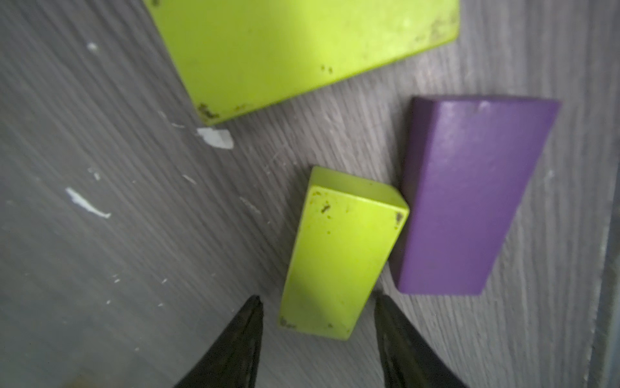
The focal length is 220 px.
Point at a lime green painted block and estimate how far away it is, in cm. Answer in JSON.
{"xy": [356, 210], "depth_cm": 6.3}
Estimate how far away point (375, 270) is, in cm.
7.2
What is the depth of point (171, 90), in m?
0.065
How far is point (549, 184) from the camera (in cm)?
7.3
